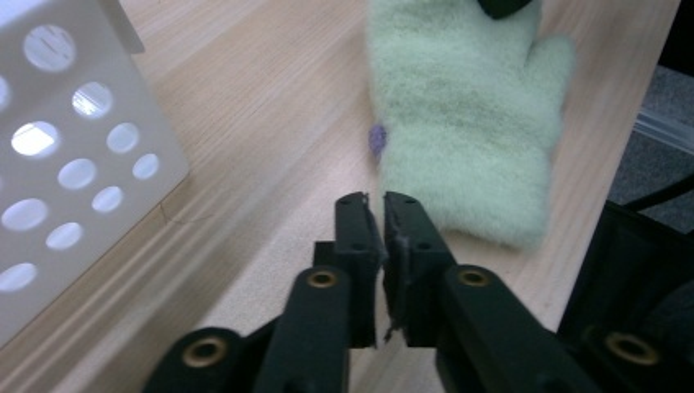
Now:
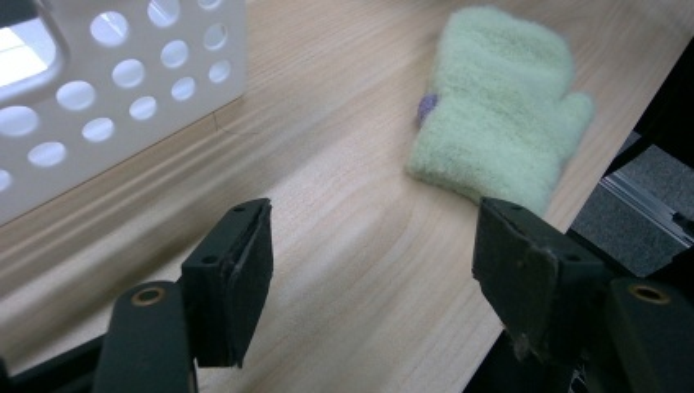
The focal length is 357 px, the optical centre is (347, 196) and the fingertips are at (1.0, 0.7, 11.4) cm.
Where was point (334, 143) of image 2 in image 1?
[299, 205]
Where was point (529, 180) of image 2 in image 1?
[519, 194]
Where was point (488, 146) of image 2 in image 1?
[460, 173]
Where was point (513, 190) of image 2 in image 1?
[505, 220]
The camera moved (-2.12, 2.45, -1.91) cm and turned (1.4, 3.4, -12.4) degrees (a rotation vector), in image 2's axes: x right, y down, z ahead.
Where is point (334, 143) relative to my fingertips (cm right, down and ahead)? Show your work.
Match in image 1: (299, 205)
Lens distortion: small
With the camera's turn undone = (299, 205) rotated by (-1.4, -3.4, 12.4) degrees = (276, 201)
Parallax in x = 276 - 334 = -58 px
Pixels from centre = 276 - 347 = -71 px
Depth = (focal length · move right - pixels from centre · move ahead) / parallax = (357 · (-2.12) - (-71) · (-1.91)) / (-58) = (-756.84 - 135.61) / (-58) = -892.45 / (-58) = 15.4 cm
Right of the camera = (x - centre x) · depth / focal length = (334 - 347) · 15.4 / 357 = -0.6 cm
Down from the camera = (y - centre y) · depth / focal length = (143 - 196) · 15.4 / 357 = -2.3 cm
Offset = (right, down, depth) - fingertips = (-0.6, -2.3, 15.4) - (1.0, 0.7, 11.4) = (-1.6, -3.0, 4.0) cm
Between the fingers? no
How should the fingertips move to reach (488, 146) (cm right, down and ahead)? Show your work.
Match in image 1: (460, 173)
Lens distortion: small
With the camera's turn undone = (460, 173) rotated by (-1.4, -3.4, 12.4) degrees = (439, 204)
Parallax in y = 204 - 146 = 58 px
Pixels from centre = 204 - 196 = 8 px
Depth = (focal length · move down - pixels from centre · move ahead) / parallax = (357 · 2.45 - 8 · (-1.91)) / 58 = (874.65 - (-15.28)) / 58 = 889.93 / 58 = 15.3 cm
Right of the camera = (x - centre x) · depth / focal length = (488 - 347) · 15.3 / 357 = 6.0 cm
Down from the camera = (y - centre y) · depth / focal length = (146 - 196) · 15.3 / 357 = -2.1 cm
Offset = (right, down, depth) - fingertips = (6.0, -2.1, 15.3) - (1.0, 0.7, 11.4) = (5.0, -2.8, 3.9) cm
Between the fingers? no
